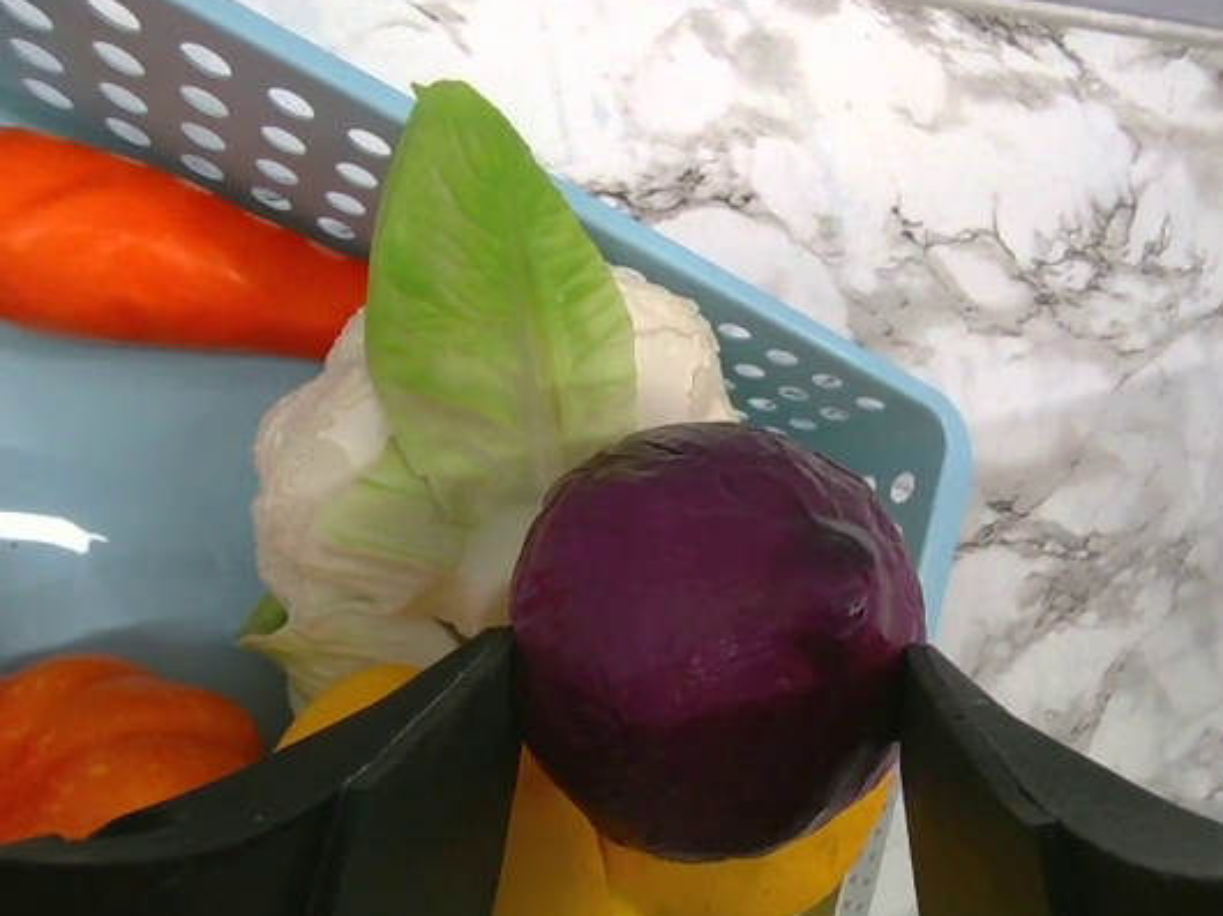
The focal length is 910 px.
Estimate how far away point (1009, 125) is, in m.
0.37
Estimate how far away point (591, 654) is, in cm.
12.1
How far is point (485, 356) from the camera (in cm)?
16.6
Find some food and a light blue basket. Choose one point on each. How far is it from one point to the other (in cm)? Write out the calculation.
Food: at (116, 252), depth ~ 18.3 cm
Light blue basket: at (176, 79), depth ~ 17.3 cm
Gap across the image ~ 3.5 cm
Depth gap = 18.3 - 17.3 = 1.0 cm
Total distance = sqrt(gap across the image**2 + depth gap**2) = sqrt(3.5**2 + 1.0**2) = 3.6 cm
